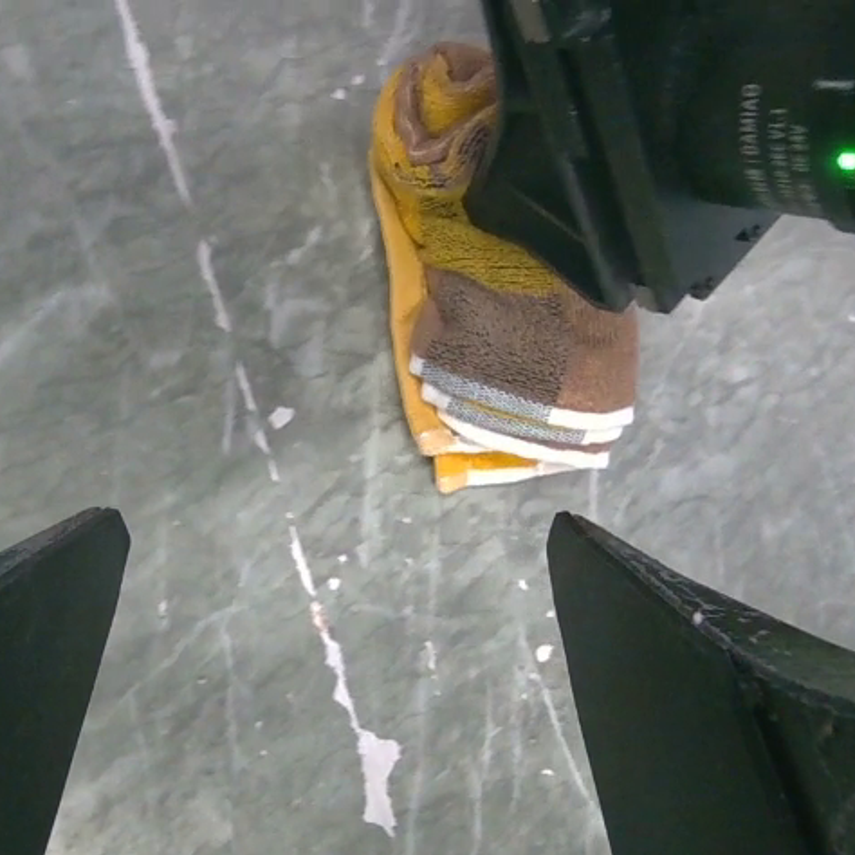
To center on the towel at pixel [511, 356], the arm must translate right.
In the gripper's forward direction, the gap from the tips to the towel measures 10.5 cm.
